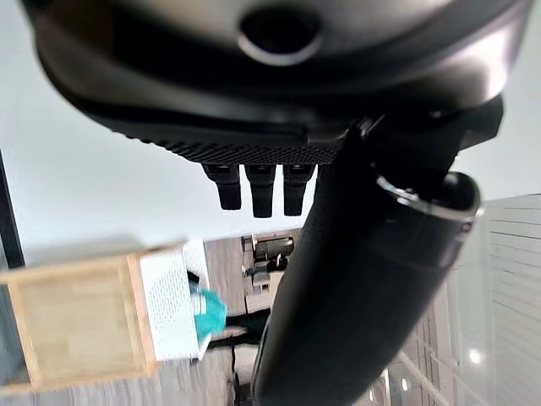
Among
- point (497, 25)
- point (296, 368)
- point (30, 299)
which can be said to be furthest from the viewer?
point (30, 299)

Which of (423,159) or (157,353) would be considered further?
(157,353)

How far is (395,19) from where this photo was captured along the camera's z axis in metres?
0.037

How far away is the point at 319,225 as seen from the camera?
0.074m

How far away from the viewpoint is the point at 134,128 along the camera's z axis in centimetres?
6.6

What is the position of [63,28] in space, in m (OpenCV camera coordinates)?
(-0.034, -0.029, 0.040)

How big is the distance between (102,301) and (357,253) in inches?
38.55

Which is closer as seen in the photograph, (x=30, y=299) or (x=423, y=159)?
(x=423, y=159)

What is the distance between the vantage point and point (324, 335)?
8.0 centimetres

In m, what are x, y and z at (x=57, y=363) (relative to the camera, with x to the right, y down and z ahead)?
(-0.719, 0.483, 0.815)

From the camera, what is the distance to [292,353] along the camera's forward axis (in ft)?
0.279

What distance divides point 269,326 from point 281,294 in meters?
0.016

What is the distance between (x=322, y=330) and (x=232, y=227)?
885 mm

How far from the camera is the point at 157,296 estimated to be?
830mm

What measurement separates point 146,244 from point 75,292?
24.0cm

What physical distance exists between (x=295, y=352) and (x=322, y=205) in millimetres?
50

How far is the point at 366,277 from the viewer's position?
68mm

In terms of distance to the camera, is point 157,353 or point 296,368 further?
point 157,353

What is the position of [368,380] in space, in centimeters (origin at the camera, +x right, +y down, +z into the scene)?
(2.8, 5.5, 8.5)

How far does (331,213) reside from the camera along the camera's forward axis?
70 mm

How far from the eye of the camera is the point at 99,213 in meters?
0.888

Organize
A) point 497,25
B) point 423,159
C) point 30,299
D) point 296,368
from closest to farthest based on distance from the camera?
1. point 497,25
2. point 423,159
3. point 296,368
4. point 30,299

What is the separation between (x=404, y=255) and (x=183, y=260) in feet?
2.880
